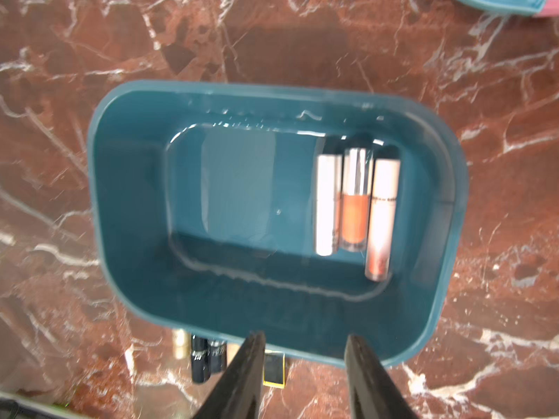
The gripper is lined up with the pale pink tube at (386, 169) once it moves 6.0 cm right and 3.5 cm up.
For the fingertips to be even with the pale pink tube at (386, 169), the arm must advance 10.8 cm.
